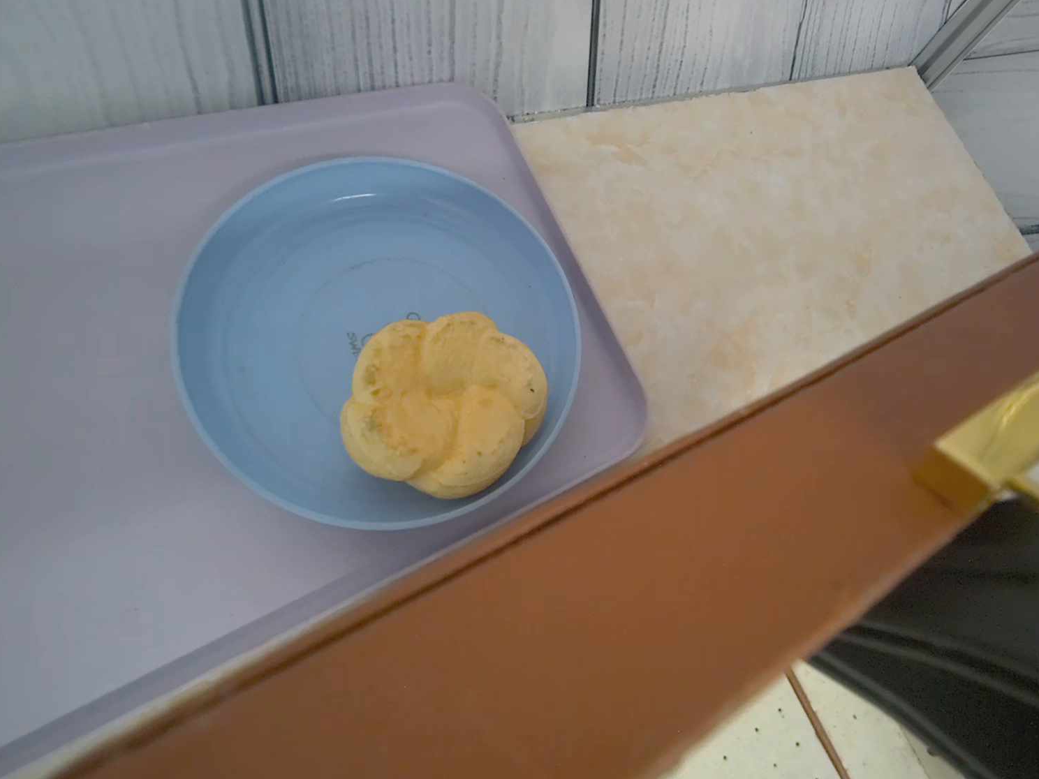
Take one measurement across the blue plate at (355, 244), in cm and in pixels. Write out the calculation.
Physical size ≈ 19.3 cm
Edge pixels: (172, 343), (579, 343)
Apparent size = 579 - 172 = 407 px
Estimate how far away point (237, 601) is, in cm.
21.0
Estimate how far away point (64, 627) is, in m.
0.192
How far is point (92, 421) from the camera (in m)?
0.214
